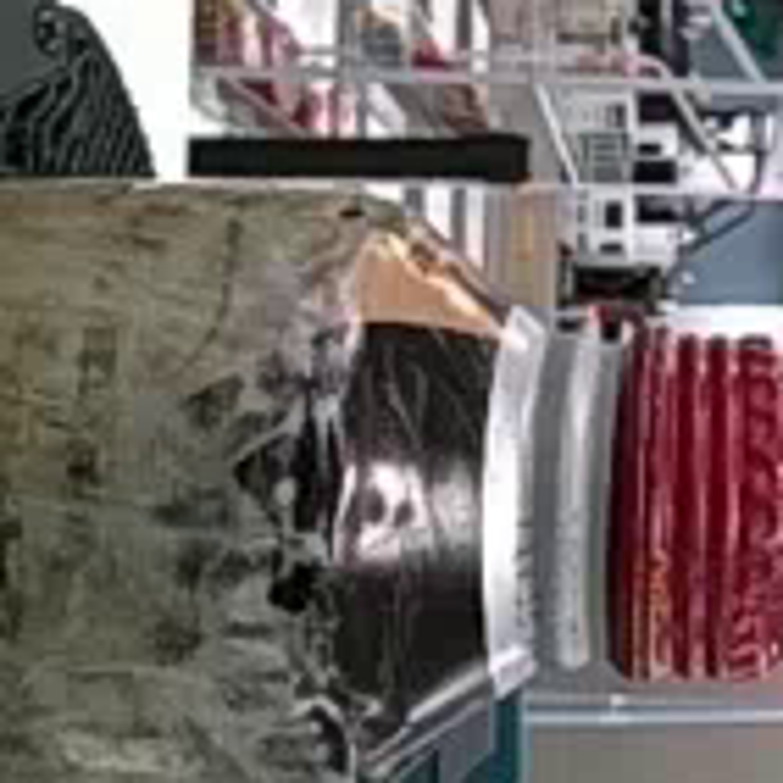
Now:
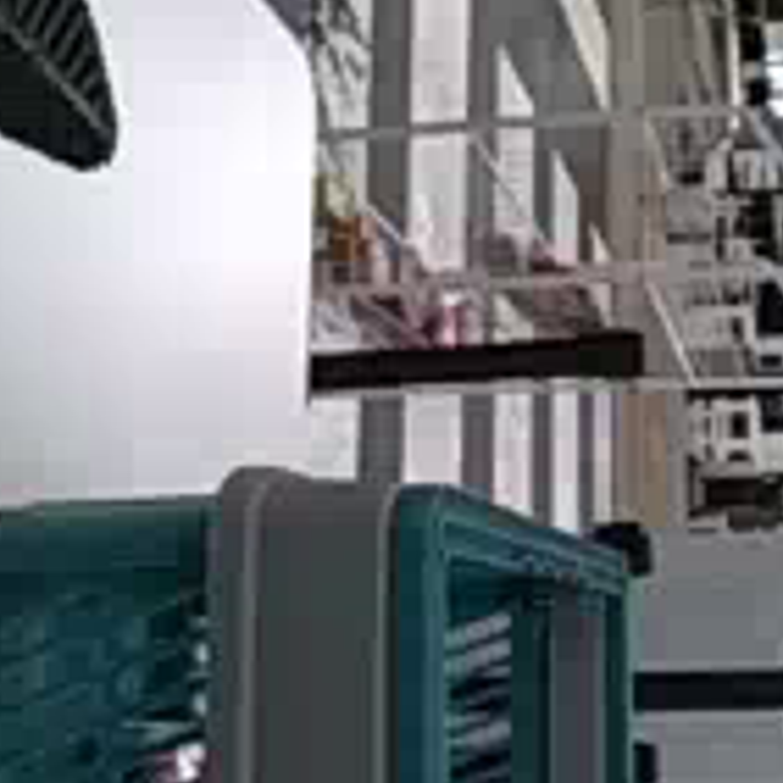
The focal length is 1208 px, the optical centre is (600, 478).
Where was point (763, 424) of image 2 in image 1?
[638, 217]
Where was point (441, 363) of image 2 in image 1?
[317, 155]
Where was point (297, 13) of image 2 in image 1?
out of view
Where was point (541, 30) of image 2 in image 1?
out of view
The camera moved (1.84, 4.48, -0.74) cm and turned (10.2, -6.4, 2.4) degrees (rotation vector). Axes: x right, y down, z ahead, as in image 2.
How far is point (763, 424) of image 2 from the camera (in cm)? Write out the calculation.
In image 1: (638, 217)
Lens distortion: small
Without the rotation = (638, 217) rotated by (-10.2, 6.4, -2.4) degrees = (766, 431)
Shift in y = 431 - 424 = 7 px, too small to triangulate
Estimated depth ≈ 612.6 cm
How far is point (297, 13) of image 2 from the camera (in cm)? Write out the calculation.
In image 1: out of view, so can't triangulate
Estimated depth ≈ 282.2 cm
